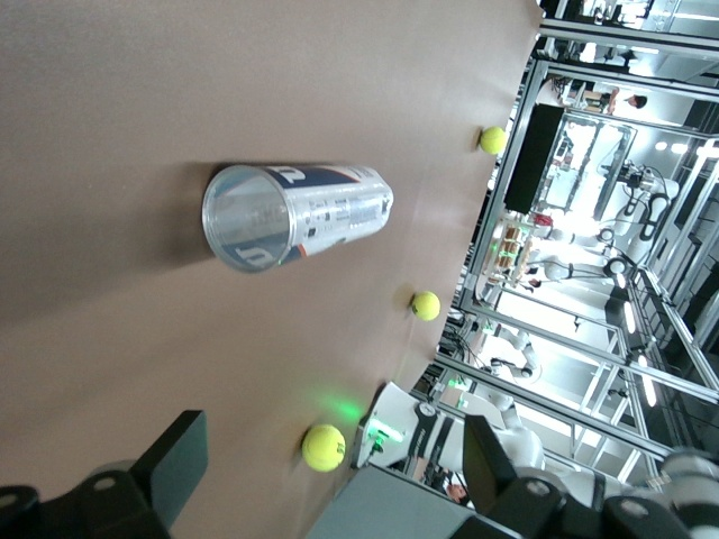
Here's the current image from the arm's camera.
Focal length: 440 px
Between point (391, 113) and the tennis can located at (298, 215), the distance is 31.0 cm.
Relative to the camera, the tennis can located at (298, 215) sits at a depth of 30.9 cm.
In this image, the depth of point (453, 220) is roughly 116.1 cm.
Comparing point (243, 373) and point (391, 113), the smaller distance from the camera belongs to point (243, 373).
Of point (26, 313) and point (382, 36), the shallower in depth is point (26, 313).
